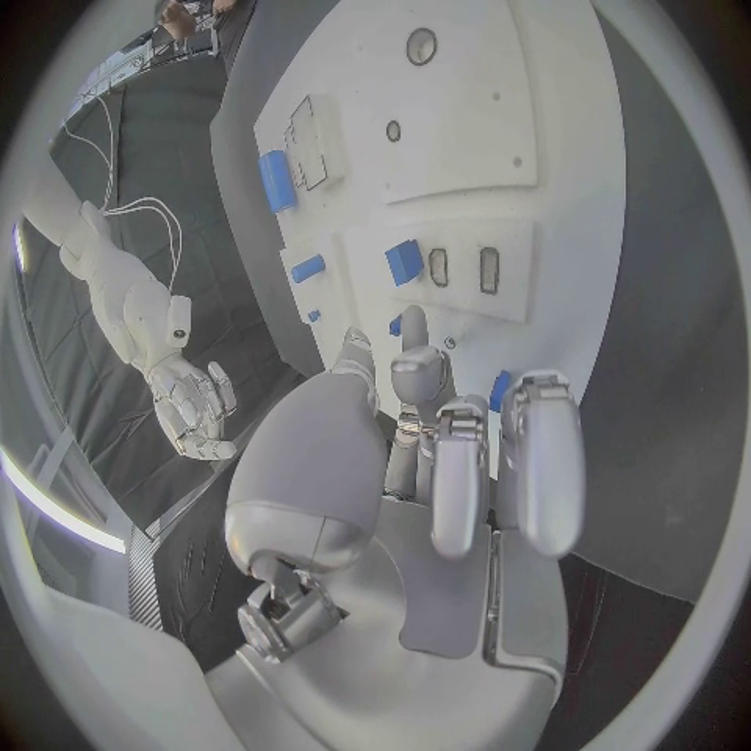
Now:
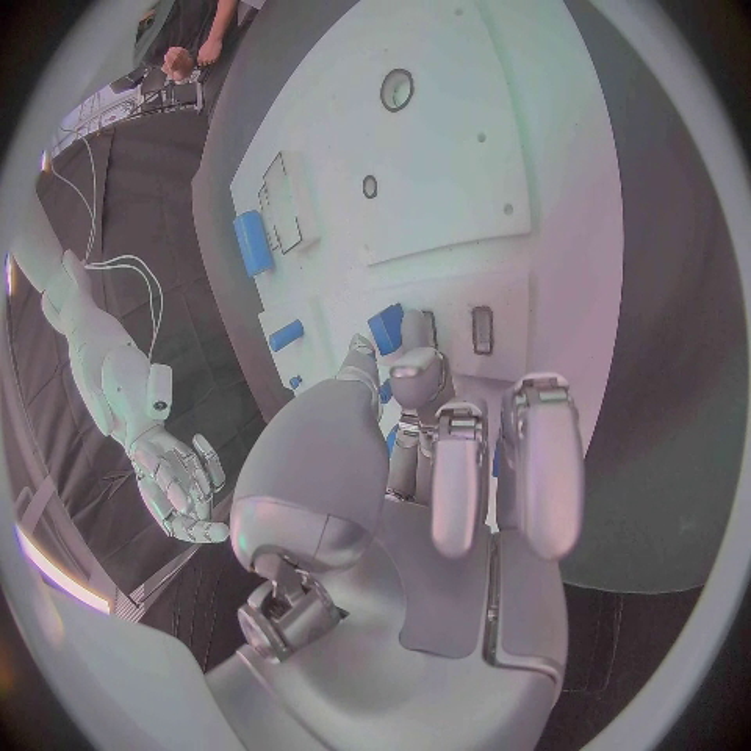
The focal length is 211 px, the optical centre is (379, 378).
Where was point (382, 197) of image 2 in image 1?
[404, 142]
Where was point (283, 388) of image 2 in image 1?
[302, 323]
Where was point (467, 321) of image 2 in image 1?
[475, 260]
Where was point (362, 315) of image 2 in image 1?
[380, 249]
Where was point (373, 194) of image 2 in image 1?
[396, 138]
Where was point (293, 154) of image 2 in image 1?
[321, 97]
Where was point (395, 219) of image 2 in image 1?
[415, 163]
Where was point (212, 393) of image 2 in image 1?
[229, 332]
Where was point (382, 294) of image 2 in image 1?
[400, 231]
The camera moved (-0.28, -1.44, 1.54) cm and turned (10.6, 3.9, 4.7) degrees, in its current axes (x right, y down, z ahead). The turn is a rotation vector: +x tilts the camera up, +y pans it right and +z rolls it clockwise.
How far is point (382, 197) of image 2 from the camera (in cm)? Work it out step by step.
Same point in image 1: (404, 142)
Lens distortion: too large to triangulate
Estimated depth ≈ 11.3 cm
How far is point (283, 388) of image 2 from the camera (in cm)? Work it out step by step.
Same point in image 1: (302, 323)
Lens distortion: too large to triangulate
Estimated depth ≈ 38.9 cm
